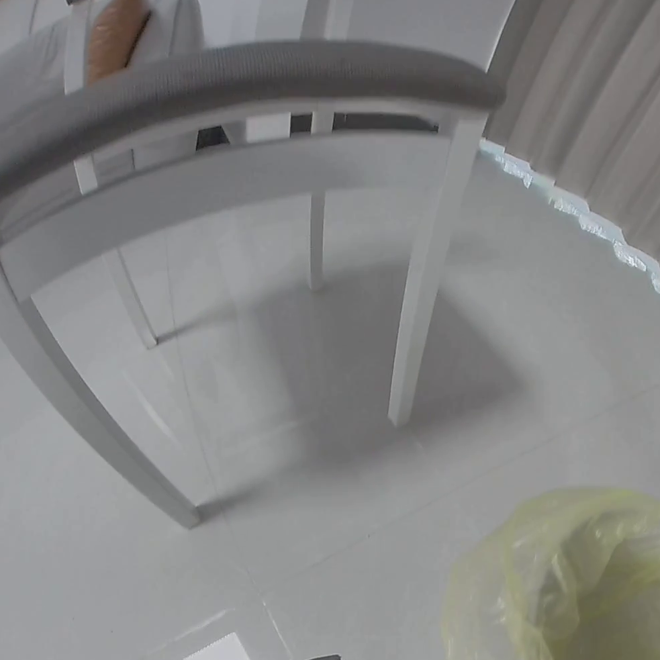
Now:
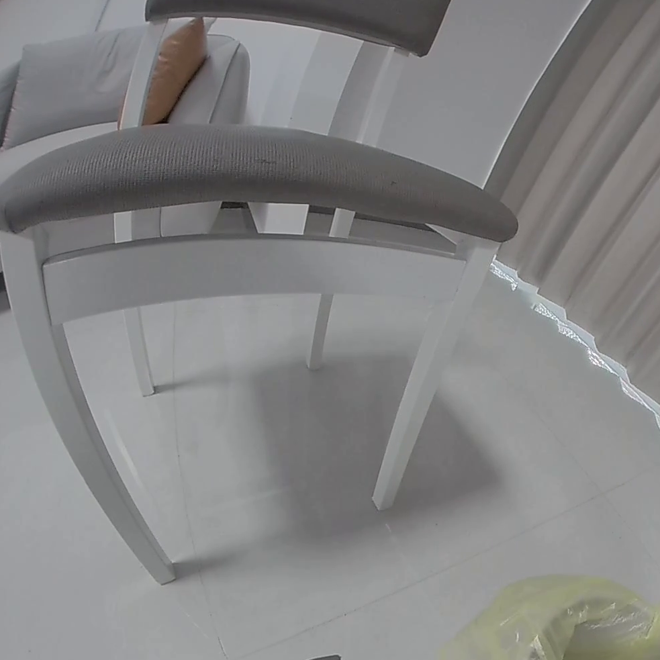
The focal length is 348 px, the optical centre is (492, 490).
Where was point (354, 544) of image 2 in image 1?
[374, 464]
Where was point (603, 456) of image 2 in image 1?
[635, 357]
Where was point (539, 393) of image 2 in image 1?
[562, 292]
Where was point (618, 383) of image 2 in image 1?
[649, 279]
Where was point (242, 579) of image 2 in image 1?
[266, 512]
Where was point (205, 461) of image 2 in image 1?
[217, 401]
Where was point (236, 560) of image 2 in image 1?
[257, 494]
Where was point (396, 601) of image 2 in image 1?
[420, 517]
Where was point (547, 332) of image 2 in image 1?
[568, 228]
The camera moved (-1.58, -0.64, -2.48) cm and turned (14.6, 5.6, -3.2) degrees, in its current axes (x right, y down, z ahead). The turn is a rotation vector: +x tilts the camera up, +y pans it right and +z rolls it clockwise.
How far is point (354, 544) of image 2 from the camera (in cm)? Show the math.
Match in image 1: (374, 464)
Lens distortion: too large to triangulate
Depth ≈ 48.9 cm
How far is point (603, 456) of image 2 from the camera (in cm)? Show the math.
Match in image 1: (635, 357)
Lens distortion: too large to triangulate
Depth ≈ 95.1 cm
